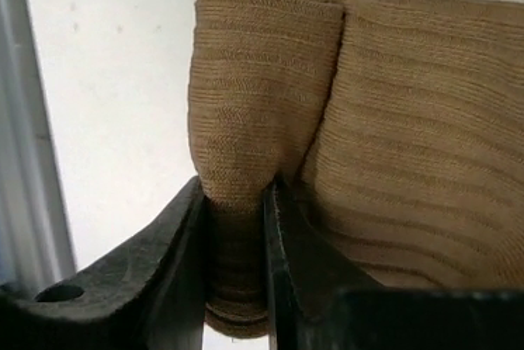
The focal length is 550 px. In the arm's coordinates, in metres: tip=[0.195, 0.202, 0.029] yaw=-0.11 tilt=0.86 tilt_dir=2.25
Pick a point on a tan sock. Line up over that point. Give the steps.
Tan sock: at (472, 144)
Where the gripper would land: (283, 167)
Gap right in the picture ≈ 0.056 m
Gap up in the picture ≈ 0.022 m
Picture right, in the arm's axes = (cos(yaw), sin(yaw)) = (cos(-0.11), sin(-0.11)) = (0.994, -0.110)
Picture up, in the arm's axes = (-sin(yaw), cos(yaw)) = (0.110, 0.994)
Move = gap right × picture right + gap up × picture up = 0.056 × (0.994, -0.110) + 0.022 × (0.110, 0.994) = (0.058, 0.016) m
New position = tip + move = (0.195, 0.202) + (0.058, 0.016) = (0.253, 0.218) m
Length of the move = √(0.058² + 0.016²) = 0.060 m
Lined up to begin with (within 0.02 m)? 0.060 ≥ 0.02, so no
